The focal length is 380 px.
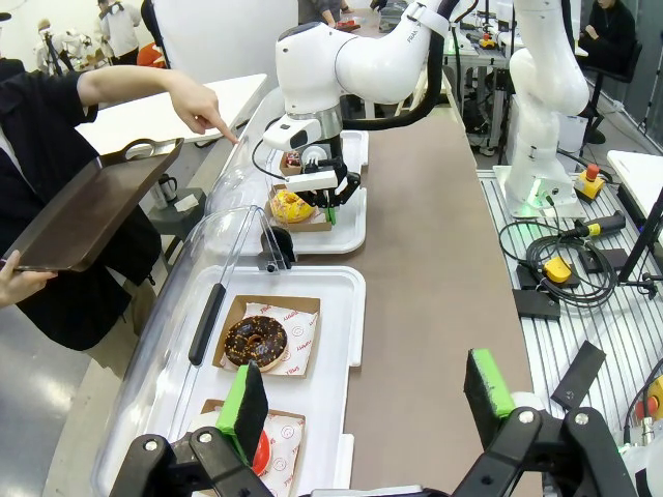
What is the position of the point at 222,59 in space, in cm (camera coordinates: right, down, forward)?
(-69.8, -124.8, 211.1)

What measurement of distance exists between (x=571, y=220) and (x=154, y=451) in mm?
1036

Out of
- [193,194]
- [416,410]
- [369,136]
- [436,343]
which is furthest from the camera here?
[193,194]

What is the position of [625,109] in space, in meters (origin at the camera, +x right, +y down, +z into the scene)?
(3.151, -1.551, 2.890)

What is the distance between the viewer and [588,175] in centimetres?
87.1

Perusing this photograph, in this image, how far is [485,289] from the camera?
58.5 centimetres

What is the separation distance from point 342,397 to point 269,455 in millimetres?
123

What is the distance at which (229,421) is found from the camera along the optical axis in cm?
11.4

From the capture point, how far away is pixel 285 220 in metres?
0.727

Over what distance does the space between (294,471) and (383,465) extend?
0.111 metres

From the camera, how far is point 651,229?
19.83 inches

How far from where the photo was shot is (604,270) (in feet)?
2.332

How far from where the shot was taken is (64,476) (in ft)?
3.740

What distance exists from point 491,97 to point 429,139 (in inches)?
70.72

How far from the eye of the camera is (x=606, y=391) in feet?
1.779

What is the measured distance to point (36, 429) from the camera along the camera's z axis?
1.296 meters

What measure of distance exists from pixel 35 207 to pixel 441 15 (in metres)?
0.756

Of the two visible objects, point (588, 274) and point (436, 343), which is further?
point (588, 274)

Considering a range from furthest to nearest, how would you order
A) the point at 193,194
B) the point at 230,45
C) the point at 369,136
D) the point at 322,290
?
1. the point at 230,45
2. the point at 193,194
3. the point at 369,136
4. the point at 322,290

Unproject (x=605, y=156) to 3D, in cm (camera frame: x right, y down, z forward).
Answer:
(214.3, -75.9, 229.5)

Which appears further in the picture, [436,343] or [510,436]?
[436,343]

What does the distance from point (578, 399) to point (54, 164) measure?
1.083 meters
